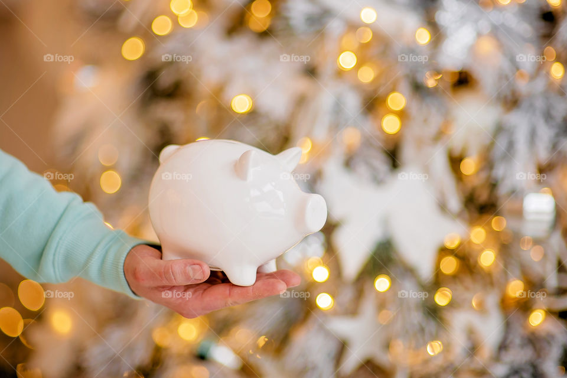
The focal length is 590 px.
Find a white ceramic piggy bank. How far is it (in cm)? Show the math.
Pixel: (231, 207)
Edges: (149, 192), (325, 221)
Span in the image = sqrt((325 - 149)**2 + (221 - 192)**2) = 178 px
Physical span ~ 17.0 cm
Distance = focal length * physical span / span in the image = 590 * 17.0 / 178 = 56.3 cm
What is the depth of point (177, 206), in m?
0.56
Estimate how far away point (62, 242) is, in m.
0.63
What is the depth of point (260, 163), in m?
0.56
